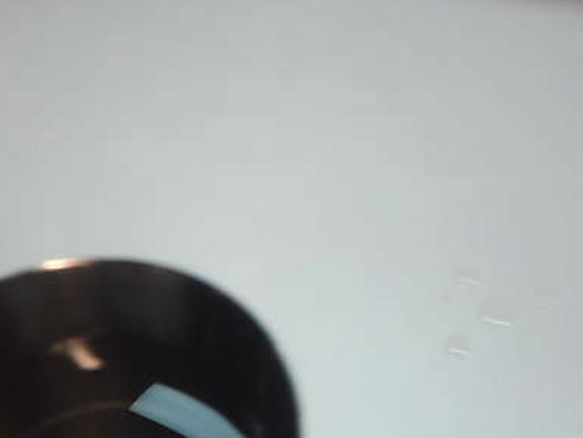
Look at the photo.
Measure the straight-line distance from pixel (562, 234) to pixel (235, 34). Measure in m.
0.20
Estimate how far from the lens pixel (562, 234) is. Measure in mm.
252
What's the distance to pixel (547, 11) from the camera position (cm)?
37
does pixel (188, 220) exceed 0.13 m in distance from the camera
Yep.
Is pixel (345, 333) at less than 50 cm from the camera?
Yep.
